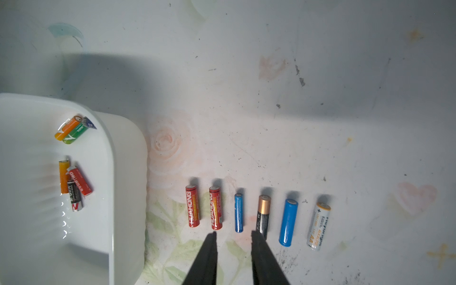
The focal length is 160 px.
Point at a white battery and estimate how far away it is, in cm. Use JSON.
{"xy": [322, 210], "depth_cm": 16.9}
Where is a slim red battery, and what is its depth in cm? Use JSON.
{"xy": [73, 171], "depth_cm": 22.1}
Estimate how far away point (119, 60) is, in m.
0.20
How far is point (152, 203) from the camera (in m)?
0.22
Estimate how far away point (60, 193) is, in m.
0.24
